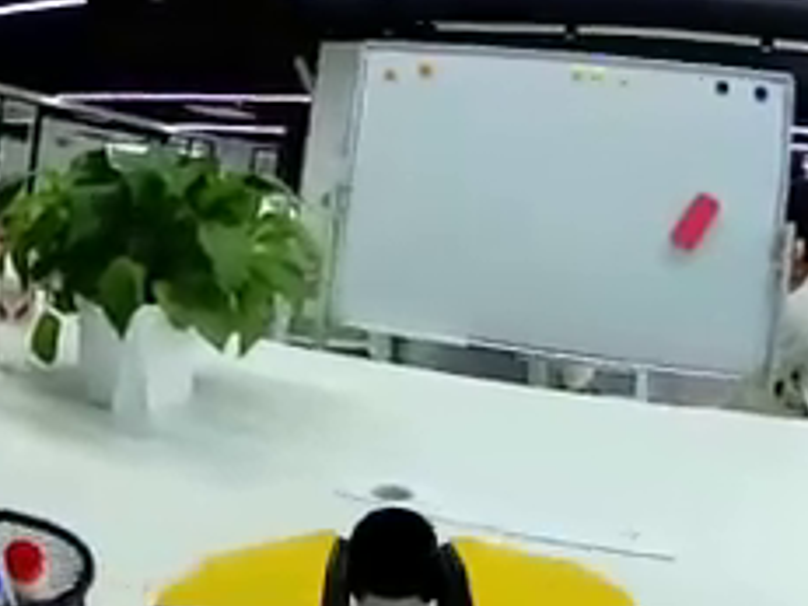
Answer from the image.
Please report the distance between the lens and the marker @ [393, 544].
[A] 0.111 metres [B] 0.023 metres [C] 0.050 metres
[A] 0.111 metres
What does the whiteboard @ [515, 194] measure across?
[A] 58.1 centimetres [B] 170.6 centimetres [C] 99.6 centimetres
[A] 58.1 centimetres
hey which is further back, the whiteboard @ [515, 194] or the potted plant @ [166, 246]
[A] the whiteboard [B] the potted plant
[A] the whiteboard
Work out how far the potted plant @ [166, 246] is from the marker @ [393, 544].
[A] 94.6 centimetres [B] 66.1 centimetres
[B] 66.1 centimetres
